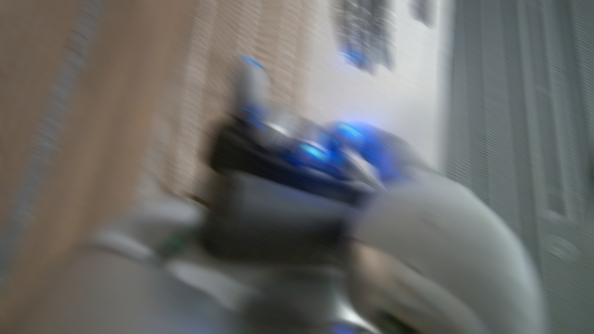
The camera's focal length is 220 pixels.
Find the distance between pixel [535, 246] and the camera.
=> Roughly 98.6 cm
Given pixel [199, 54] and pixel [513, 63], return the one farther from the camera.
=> Pixel [513, 63]
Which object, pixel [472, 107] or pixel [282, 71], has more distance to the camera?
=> Pixel [472, 107]
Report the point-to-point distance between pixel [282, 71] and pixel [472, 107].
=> Roughly 127.6 cm
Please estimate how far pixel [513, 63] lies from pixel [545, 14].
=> Roughly 21.9 cm
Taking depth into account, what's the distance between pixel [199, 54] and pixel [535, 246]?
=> Roughly 151.3 cm
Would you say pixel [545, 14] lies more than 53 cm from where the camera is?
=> Yep
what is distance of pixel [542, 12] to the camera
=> Roughly 111.2 cm
